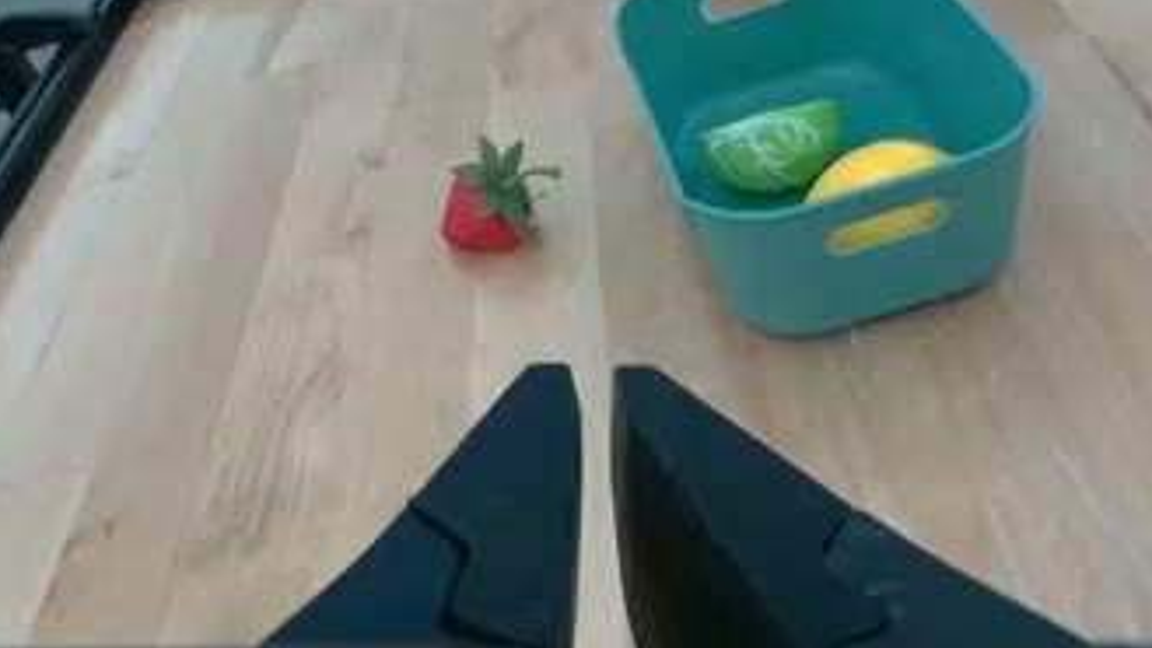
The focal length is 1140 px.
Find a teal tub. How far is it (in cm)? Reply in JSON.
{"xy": [772, 271], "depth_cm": 31.9}
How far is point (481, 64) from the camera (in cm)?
53.8
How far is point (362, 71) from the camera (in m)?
0.570
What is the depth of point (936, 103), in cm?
38.6
